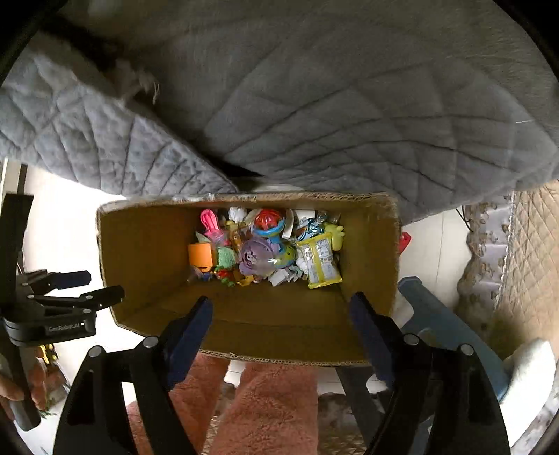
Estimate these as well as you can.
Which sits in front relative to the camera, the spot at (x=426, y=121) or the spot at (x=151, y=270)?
the spot at (x=426, y=121)
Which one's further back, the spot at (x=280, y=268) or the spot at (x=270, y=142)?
the spot at (x=280, y=268)
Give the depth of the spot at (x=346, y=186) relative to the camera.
approximately 34.8 cm
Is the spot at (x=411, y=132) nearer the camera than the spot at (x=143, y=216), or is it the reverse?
the spot at (x=411, y=132)
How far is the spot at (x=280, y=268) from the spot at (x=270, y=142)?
approximately 32.6 cm
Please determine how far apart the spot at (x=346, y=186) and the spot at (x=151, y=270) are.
approximately 39.6 cm
